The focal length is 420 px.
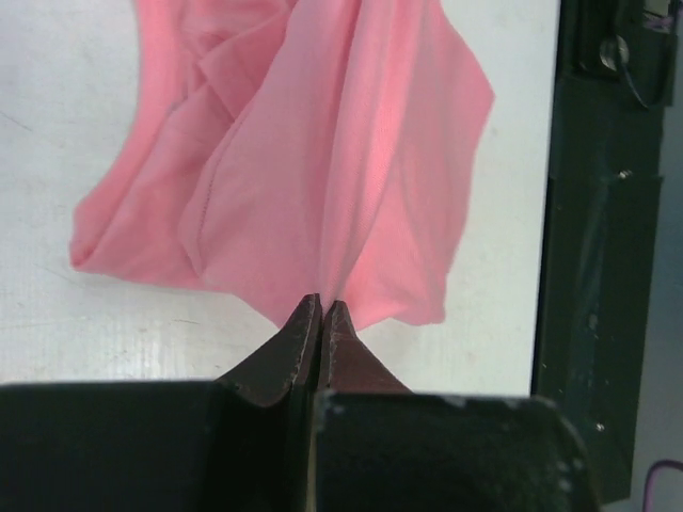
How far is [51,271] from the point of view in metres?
0.243

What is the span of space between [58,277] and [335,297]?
0.192m

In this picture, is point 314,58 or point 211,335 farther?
point 211,335

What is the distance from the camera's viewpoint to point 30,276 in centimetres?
24.0

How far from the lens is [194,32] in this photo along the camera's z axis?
0.828 feet

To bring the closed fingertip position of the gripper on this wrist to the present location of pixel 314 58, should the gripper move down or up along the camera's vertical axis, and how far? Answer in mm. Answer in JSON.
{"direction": "up", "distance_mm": 88}

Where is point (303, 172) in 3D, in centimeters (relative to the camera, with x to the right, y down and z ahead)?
(-1.3, -3.3, 15.5)

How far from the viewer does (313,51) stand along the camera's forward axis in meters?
0.145

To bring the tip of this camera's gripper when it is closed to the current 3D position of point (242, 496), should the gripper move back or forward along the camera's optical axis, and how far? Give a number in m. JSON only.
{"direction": "back", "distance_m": 0.102}

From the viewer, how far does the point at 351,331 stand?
110mm

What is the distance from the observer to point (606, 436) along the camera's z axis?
1.370ft

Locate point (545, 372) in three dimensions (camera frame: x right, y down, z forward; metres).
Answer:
(0.189, 0.103, 0.382)

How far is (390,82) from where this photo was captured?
0.158 meters

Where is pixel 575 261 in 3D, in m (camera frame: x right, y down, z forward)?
(0.216, 0.001, 0.380)

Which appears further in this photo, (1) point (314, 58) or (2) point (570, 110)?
(2) point (570, 110)

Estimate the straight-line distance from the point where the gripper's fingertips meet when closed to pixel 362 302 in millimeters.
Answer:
22

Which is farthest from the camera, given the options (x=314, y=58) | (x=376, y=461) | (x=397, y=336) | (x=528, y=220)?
(x=528, y=220)

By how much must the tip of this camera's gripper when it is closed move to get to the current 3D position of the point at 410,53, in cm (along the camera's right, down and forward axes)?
(3.3, -9.9, 1.6)

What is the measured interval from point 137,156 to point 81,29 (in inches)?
2.95

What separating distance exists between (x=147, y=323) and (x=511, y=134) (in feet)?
1.012

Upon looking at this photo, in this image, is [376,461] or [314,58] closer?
[376,461]

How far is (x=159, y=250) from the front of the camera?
25.5 cm

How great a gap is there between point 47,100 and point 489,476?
0.948ft

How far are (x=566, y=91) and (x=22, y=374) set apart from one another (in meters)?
0.450

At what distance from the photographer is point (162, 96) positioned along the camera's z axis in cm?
25.3

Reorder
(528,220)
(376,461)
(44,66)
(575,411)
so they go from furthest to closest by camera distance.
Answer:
1. (575,411)
2. (528,220)
3. (44,66)
4. (376,461)

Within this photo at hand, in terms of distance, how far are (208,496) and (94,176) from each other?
0.847 ft
